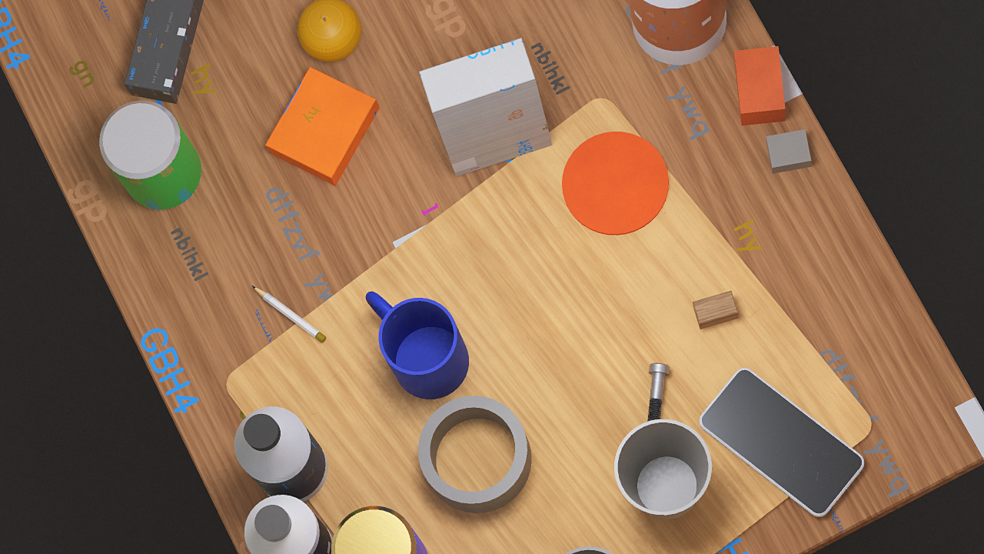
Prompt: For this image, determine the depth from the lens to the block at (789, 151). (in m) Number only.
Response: 2.73

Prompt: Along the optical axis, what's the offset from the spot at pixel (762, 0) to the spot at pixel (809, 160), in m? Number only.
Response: -0.96

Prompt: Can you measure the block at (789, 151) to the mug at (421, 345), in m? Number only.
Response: 0.38

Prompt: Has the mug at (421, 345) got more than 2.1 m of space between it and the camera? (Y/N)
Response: Y

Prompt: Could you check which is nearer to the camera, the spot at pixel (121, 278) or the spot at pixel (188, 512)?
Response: spot at pixel (121, 278)

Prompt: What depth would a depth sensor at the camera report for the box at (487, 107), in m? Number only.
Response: 2.61

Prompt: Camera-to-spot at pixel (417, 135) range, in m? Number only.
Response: 2.78

